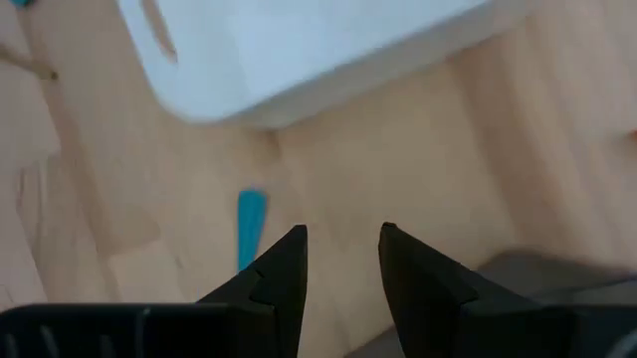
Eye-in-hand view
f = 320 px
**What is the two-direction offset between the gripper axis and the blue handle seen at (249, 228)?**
To line the gripper up with the blue handle seen at (249, 228) in its own frame, it should move 0.052 m left and 0.040 m down.

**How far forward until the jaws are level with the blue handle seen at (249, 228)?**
Moving straight along its axis, the tool tip reaches the level of the blue handle seen at (249, 228) after 0.078 m.

